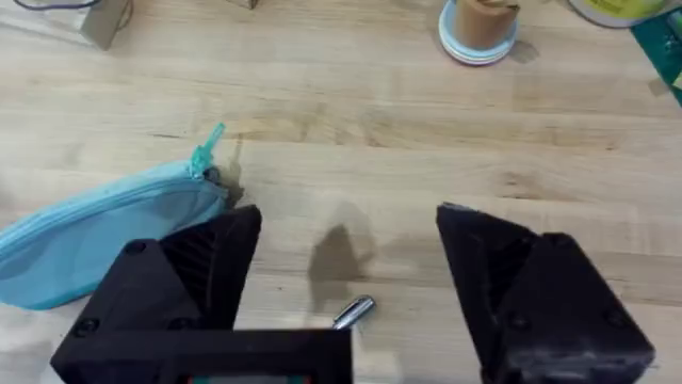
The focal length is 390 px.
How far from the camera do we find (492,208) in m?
0.384

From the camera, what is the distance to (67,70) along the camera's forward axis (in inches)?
17.49

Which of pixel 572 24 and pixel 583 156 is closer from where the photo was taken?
pixel 583 156

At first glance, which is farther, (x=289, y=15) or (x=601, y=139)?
(x=289, y=15)

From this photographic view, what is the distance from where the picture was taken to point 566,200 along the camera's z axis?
38.1cm

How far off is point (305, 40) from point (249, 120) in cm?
10.9

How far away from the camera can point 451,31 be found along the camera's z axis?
1.321 ft

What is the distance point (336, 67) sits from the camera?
1.393 ft

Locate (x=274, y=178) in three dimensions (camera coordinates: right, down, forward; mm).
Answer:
(-74, -8, 403)

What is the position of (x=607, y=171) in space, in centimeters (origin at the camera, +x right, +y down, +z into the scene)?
(25.9, -1.5, 38.5)

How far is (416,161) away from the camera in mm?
398

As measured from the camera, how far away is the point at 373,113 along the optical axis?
41.1 centimetres

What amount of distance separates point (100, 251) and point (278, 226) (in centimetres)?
15.6

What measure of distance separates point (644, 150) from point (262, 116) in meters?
0.389

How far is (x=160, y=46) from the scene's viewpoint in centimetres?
44.3

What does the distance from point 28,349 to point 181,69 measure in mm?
322

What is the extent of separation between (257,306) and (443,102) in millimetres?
280

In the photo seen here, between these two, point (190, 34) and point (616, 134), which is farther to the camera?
point (190, 34)

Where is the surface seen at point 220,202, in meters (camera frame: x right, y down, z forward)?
(-0.117, 0.014, 0.363)

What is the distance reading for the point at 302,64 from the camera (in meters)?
0.428

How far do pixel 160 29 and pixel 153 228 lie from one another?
0.247m
